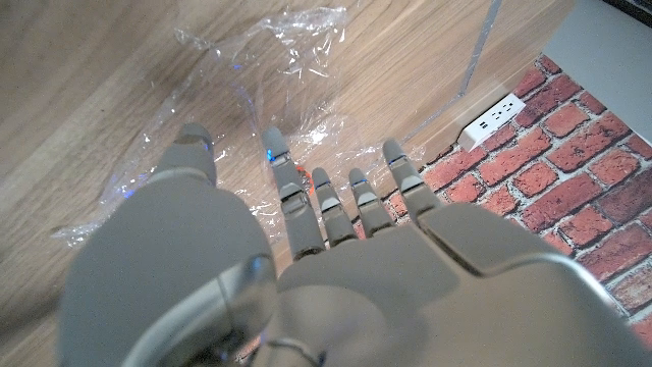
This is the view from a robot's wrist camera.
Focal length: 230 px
**Is the wrap @ (255, 61) nearer the camera than the spot at (440, 139) is?**
Yes.

**Quick one: depth of the spot at (309, 165), in cm?**
29.9 cm.

**what is distance of the spot at (226, 71) to the camera
Answer in cm.**
15.3 cm.

**Is it the case that the spot at (544, 82) lies farther from the camera than the spot at (54, 193)?**
Yes.

**Is the spot at (116, 146) more remote from the camera than the spot at (273, 185)?**
No.

**Checking: how far is the spot at (116, 146) from the wrap @ (255, 61), in cm?**
10.6 cm.

**In three-dimensional space, how far apart are the spot at (226, 71) and the spot at (440, 139), in cm?**
52.7 cm.

